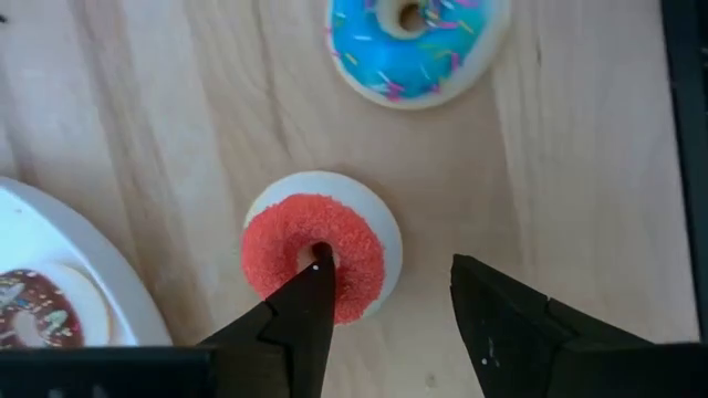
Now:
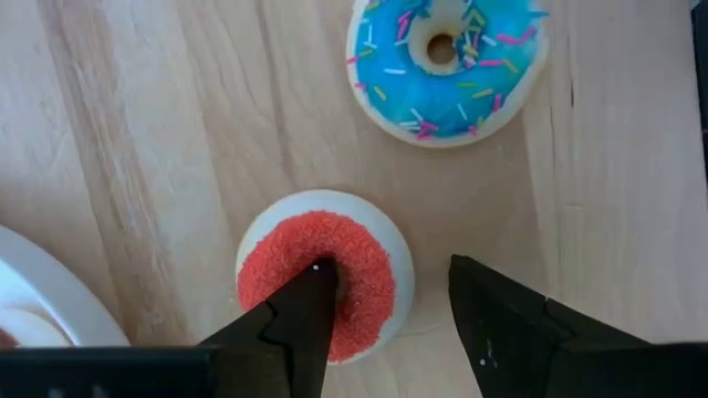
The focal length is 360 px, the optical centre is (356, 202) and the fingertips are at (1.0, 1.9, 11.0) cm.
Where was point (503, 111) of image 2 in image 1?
[465, 70]
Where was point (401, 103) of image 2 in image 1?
[369, 67]
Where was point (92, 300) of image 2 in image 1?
[121, 260]
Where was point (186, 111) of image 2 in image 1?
[191, 85]
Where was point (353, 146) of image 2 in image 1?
[338, 114]
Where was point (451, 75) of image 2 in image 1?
[415, 39]
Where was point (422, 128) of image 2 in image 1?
[390, 90]
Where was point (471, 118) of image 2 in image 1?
[433, 78]
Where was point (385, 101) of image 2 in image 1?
[356, 66]
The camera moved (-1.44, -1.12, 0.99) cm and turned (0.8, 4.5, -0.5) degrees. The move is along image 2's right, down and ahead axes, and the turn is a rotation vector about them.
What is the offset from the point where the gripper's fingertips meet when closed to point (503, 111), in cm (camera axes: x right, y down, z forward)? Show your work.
Match in image 1: (465, 70)
Lens distortion: small
With the camera's turn undone = (465, 70) rotated by (-0.8, -4.5, 0.5) degrees = (435, 79)
Parallax in x = 435 - 503 = -68 px
Pixels from centre = 435 - 356 = 79 px
Depth = (focal length × move right - pixels from centre × move ahead) / parallax = (360 × (-1.44) - 79 × 0.99) / (-68) = (-518.4 - 78.21) / (-68) = -596.61 / (-68) = 8.8 cm
Right of the camera = (x - centre x) × depth / focal length = (503 - 356) × 8.8 / 360 = 3.6 cm
Down from the camera = (y - centre y) × depth / focal length = (111 - 202) × 8.8 / 360 = -2.2 cm
Offset = (right, down, depth) - fingertips = (3.6, -2.2, 8.8) - (1.0, 1.9, 11.0) = (2.6, -4.1, -2.2) cm
Is that point where the fingertips would close? no
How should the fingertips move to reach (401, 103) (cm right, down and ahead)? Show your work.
Match in image 1: (369, 67)
Lens distortion: small
With the camera's turn undone = (369, 67) rotated by (-0.8, -4.5, 0.5) degrees = (342, 73)
Parallax in x = 342 - 401 = -59 px
Pixels from centre = 342 - 356 = -14 px
Depth = (focal length × move right - pixels from centre × move ahead) / parallax = (360 × (-1.44) - (-14) × 0.99) / (-59) = (-518.4 - (-13.86)) / (-59) = -504.54 / (-59) = 8.6 cm
Right of the camera = (x - centre x) × depth / focal length = (401 - 356) × 8.6 / 360 = 1.1 cm
Down from the camera = (y - centre y) × depth / focal length = (103 - 202) × 8.6 / 360 = -2.4 cm
Offset = (right, down, depth) - fingertips = (1.1, -2.4, 8.6) - (1.0, 1.9, 11.0) = (0.1, -4.3, -2.4) cm
Is that point where the fingertips would close? no
